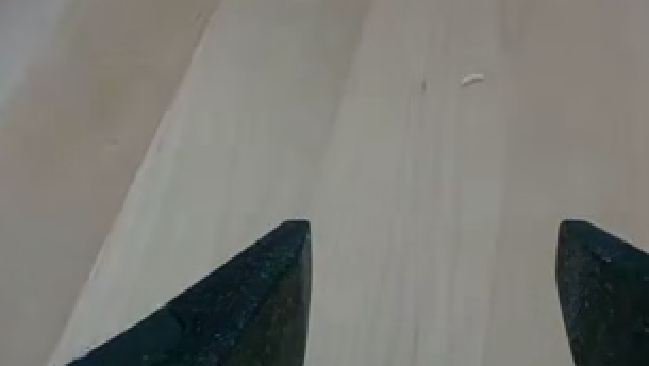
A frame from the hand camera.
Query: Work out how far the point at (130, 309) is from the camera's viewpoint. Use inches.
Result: 6.5 inches.
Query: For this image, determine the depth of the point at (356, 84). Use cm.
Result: 19.1 centimetres.
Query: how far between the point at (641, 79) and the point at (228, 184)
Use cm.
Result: 11.4 centimetres.
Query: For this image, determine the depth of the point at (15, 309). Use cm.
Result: 16.9 centimetres.
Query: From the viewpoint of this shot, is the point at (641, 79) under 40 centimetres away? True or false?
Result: True.
